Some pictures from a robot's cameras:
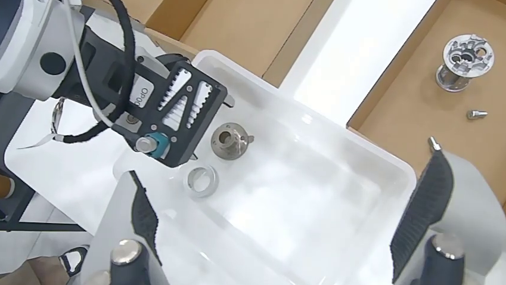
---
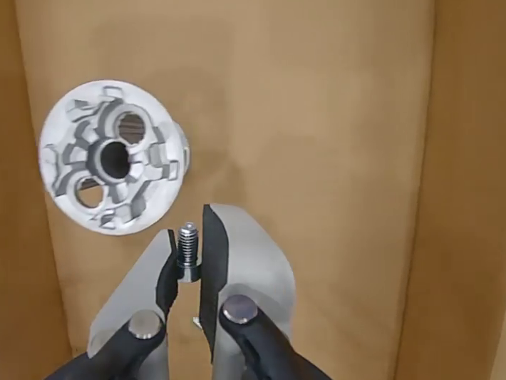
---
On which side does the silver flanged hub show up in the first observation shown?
right

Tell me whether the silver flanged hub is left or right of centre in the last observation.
left

